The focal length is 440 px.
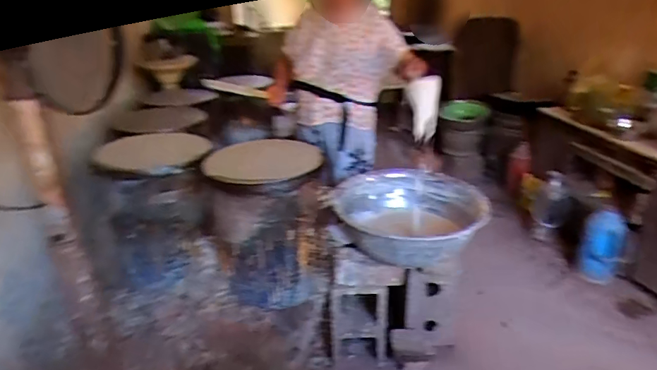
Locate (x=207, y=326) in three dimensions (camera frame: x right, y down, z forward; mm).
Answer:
(-385, 452, 1417)

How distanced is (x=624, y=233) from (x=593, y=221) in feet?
0.45

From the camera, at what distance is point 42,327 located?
1.32 m

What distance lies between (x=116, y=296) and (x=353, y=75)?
1.13 m

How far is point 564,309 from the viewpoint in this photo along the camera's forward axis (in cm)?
194.5

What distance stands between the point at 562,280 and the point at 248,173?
65.40 inches

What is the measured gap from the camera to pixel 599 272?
213.4cm

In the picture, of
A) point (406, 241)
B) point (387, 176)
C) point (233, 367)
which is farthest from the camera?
point (387, 176)

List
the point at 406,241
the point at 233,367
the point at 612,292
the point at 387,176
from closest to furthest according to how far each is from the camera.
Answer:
the point at 406,241, the point at 233,367, the point at 387,176, the point at 612,292

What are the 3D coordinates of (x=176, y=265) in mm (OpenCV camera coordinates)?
(-512, 270, 1502)

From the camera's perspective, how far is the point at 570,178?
2.38 meters

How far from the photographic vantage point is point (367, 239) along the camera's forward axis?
1345 millimetres

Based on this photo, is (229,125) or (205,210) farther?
(229,125)

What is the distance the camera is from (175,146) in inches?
60.94

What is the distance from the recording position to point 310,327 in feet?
5.24

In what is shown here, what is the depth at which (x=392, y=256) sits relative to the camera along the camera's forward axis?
1383 millimetres

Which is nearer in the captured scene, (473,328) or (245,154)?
(245,154)

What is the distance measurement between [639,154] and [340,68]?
5.001 ft

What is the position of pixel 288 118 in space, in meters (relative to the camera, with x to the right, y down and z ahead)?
(-0.197, -0.332, 2.217)

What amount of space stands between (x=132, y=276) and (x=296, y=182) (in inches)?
26.48

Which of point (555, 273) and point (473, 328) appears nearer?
point (473, 328)

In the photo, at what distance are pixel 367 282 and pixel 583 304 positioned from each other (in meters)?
1.13

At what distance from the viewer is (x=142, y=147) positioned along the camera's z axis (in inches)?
62.00
